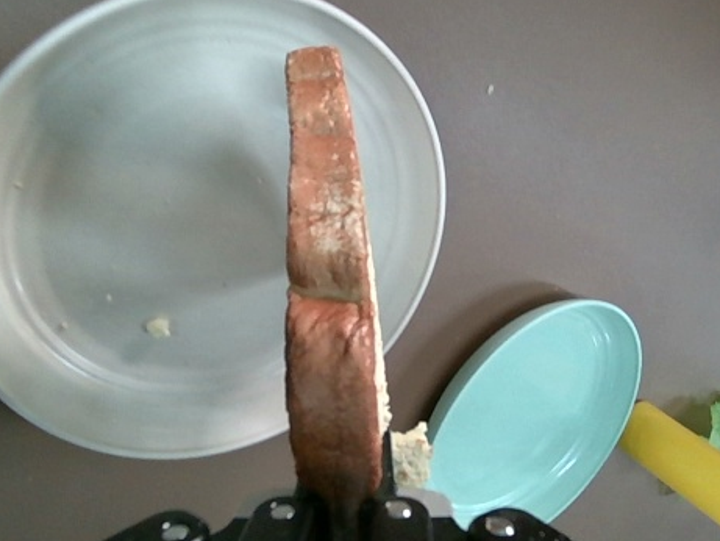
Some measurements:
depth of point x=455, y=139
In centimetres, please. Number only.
31.2
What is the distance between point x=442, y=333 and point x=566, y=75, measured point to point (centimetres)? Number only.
16.6
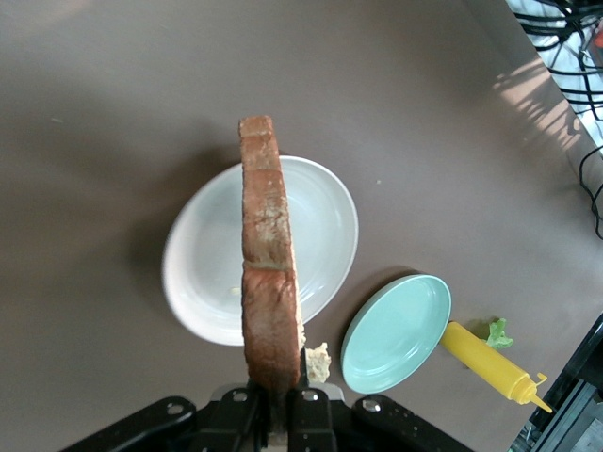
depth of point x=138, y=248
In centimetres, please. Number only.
30.6
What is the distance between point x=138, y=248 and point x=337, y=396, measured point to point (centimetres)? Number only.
23.6
